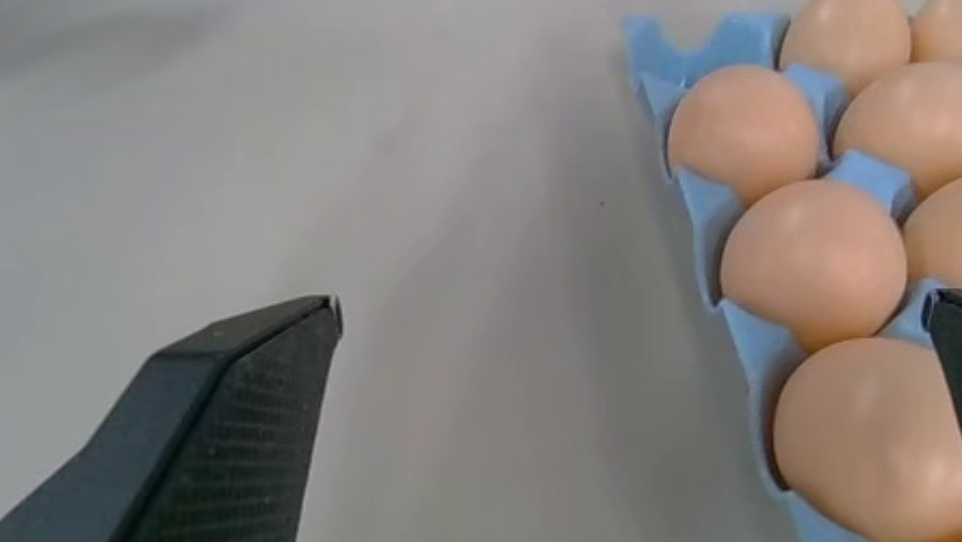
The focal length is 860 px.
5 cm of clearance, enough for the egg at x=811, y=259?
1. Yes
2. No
1.
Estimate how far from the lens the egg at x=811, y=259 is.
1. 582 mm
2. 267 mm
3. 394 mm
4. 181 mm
4.
